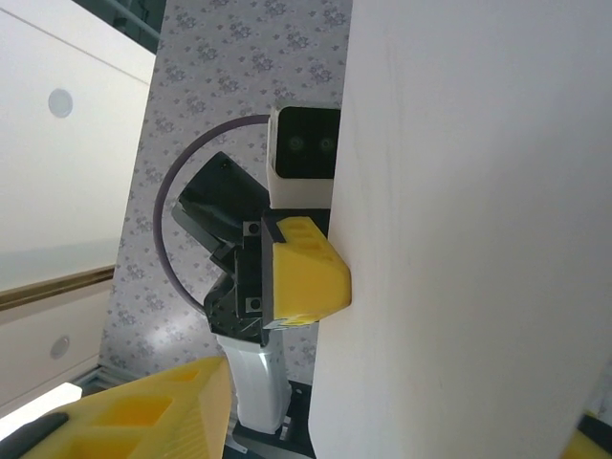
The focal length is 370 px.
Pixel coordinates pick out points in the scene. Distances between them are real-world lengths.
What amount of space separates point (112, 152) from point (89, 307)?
3.306 ft

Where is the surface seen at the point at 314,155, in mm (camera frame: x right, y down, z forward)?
(4, -43, 216)

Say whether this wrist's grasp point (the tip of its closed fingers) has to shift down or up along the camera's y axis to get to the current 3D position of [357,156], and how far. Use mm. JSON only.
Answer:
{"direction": "up", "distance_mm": 65}

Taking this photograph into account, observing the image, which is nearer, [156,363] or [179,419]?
[179,419]

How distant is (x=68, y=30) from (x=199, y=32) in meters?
1.434

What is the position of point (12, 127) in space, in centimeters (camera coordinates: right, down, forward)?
(-130.7, -45.5, 164.2)

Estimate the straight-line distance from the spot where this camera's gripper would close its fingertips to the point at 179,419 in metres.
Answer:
0.039

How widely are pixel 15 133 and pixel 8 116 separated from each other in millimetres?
80

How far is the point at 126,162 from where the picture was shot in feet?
7.795

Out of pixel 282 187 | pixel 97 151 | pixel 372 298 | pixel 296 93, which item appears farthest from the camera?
pixel 97 151

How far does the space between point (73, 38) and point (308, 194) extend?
2.164 m

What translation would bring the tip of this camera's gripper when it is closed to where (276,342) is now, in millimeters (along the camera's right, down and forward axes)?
(-34, 86, 307)

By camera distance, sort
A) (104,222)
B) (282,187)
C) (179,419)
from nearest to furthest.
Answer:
(179,419), (282,187), (104,222)

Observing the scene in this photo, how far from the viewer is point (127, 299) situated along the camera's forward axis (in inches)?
34.67

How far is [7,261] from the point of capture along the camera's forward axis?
179.3 centimetres

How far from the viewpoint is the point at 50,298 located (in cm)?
208.6

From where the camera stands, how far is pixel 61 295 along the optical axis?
2.161 m

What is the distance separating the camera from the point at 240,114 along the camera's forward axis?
0.802m

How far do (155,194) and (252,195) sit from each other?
64.0 cm

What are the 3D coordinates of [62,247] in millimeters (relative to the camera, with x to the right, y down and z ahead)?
(-1379, 97, 2086)

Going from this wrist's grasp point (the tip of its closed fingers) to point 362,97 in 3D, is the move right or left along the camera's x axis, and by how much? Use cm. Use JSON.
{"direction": "right", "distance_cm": 2.0}

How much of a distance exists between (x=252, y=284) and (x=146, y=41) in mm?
2843

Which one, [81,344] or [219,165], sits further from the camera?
[81,344]

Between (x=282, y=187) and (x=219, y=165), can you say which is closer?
(x=282, y=187)

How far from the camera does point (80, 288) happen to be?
7.447ft

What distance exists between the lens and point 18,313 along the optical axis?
6.293ft

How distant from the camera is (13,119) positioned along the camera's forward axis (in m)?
1.636
